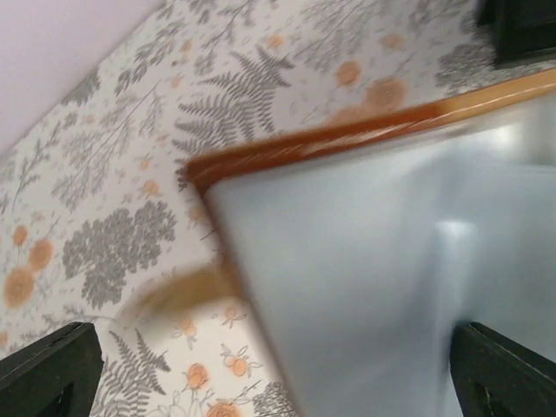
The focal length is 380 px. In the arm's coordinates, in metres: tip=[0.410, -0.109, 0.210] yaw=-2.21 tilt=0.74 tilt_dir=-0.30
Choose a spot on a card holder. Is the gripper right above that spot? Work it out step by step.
Card holder: at (386, 261)
Where the gripper would land: (357, 318)
Offset right in the picture ≈ 0.029 m
Offset up in the picture ≈ 0.020 m
Picture right, in the arm's axes = (cos(yaw), sin(yaw)) = (cos(-2.21), sin(-2.21)) = (-0.597, -0.803)
Picture up, in the arm's axes = (-sin(yaw), cos(yaw)) = (0.803, -0.597)
Move = offset right × picture right + offset up × picture up = 0.029 × (-0.597, -0.803) + 0.020 × (0.803, -0.597) = (-0.001, -0.035) m
Goal = tip + move = (0.410, -0.109) + (-0.001, -0.035) = (0.409, -0.144) m
Length of the move = √((-0.001)² + (-0.035)²) = 0.035 m
Lined up (within 0.02 m)? 0.035 ≥ 0.02, so no
